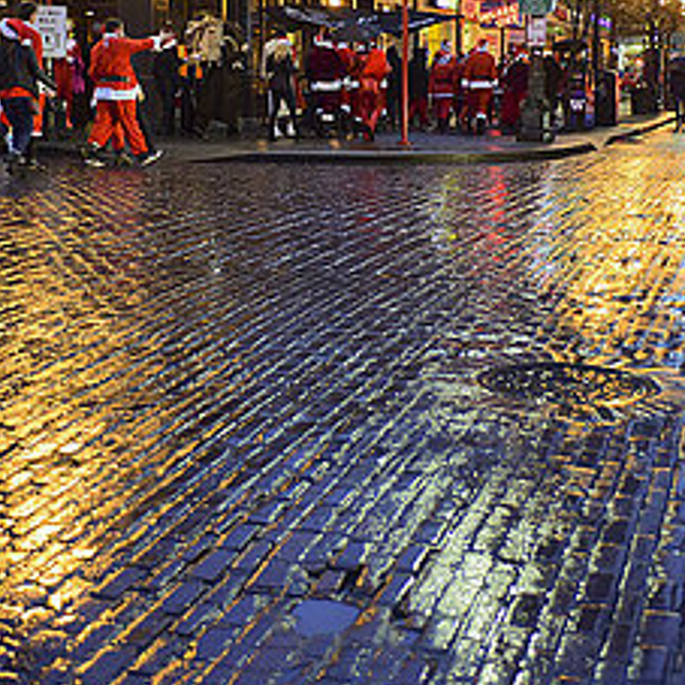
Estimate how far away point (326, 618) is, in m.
3.598
